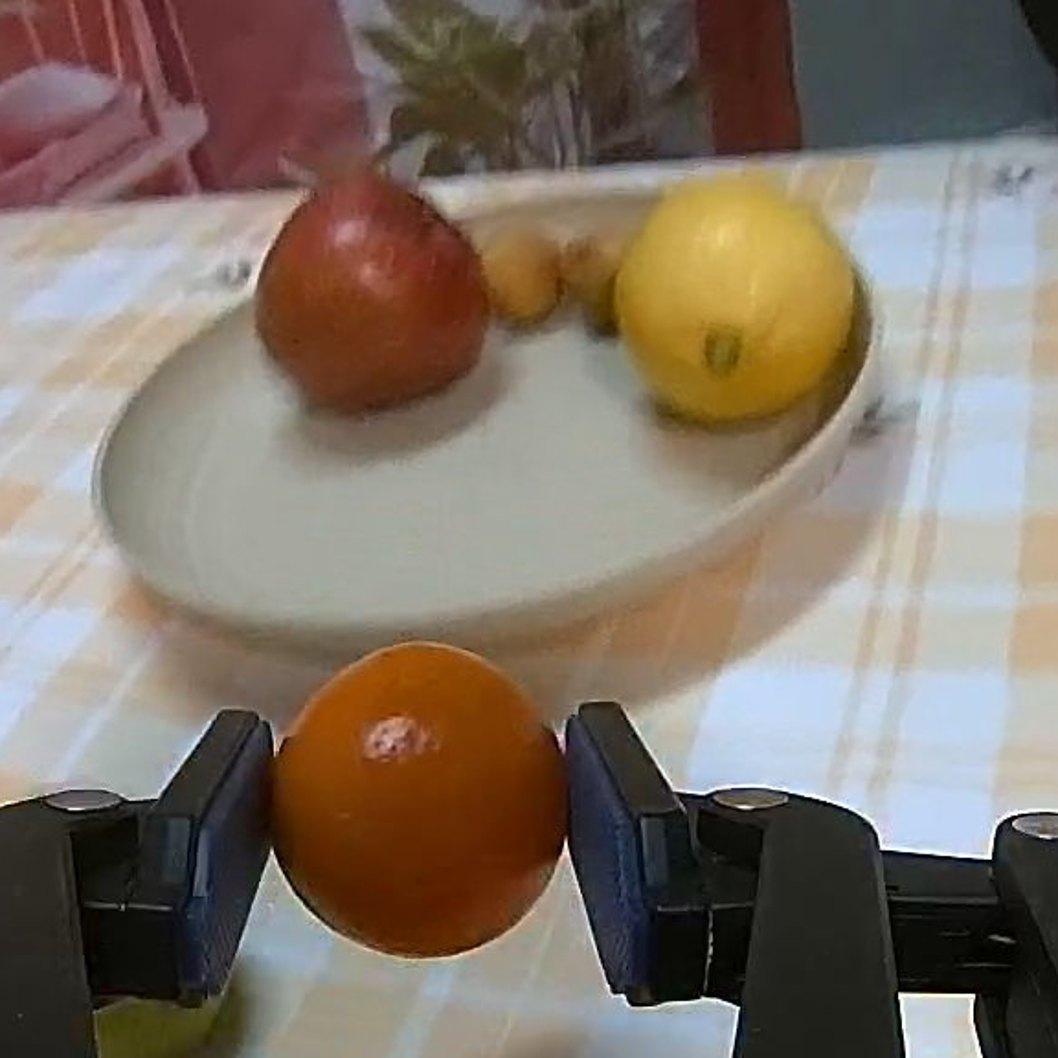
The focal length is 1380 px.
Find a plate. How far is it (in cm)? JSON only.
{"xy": [537, 496], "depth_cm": 32.3}
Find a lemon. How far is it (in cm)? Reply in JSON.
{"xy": [731, 289], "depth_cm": 29.4}
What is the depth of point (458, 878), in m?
0.130
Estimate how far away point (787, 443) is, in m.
0.311
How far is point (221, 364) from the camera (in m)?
0.395
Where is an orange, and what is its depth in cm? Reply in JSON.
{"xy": [414, 770], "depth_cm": 13.0}
